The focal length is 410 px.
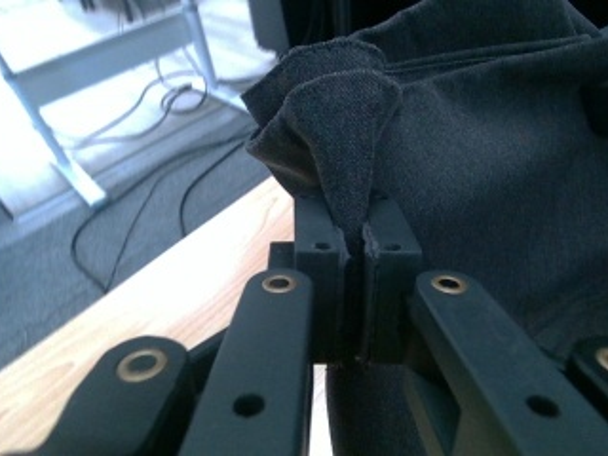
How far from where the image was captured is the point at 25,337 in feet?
3.700

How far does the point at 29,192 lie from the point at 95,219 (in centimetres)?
38.5

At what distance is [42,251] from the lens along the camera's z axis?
1.359m

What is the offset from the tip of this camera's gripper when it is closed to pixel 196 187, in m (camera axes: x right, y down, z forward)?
(-0.403, -0.156, 1.395)

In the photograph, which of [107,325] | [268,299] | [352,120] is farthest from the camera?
[107,325]

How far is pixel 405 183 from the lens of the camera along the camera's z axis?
0.421 feet

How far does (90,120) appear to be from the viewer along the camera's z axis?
194.1 centimetres

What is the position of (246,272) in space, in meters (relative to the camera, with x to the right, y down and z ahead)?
(-0.053, 0.041, 0.380)

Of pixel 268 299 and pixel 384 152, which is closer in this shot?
pixel 268 299

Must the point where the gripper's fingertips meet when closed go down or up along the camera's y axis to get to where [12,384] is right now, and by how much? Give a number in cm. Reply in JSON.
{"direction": "down", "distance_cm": 11.8}

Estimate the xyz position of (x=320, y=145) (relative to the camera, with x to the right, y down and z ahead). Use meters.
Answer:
(0.004, -0.020, 0.101)

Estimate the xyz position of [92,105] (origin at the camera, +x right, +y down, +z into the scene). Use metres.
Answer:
(-1.055, -0.612, 2.058)

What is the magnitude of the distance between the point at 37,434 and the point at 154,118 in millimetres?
1805

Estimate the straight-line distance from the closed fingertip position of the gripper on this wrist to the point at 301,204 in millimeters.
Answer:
19

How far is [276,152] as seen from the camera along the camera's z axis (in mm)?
122

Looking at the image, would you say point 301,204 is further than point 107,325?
No

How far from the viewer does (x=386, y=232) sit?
0.095m

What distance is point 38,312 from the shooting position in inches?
46.55

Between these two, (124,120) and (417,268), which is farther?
(124,120)

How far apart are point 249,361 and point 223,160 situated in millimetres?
1598

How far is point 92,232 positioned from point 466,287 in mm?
1519

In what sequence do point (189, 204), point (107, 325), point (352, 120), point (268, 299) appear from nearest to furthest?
1. point (268, 299)
2. point (352, 120)
3. point (107, 325)
4. point (189, 204)

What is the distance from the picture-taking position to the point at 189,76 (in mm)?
2167

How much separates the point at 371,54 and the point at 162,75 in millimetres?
2364

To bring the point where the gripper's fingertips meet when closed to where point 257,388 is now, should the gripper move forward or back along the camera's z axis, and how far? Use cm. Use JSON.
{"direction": "back", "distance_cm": 5.8}

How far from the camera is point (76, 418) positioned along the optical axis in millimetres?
51
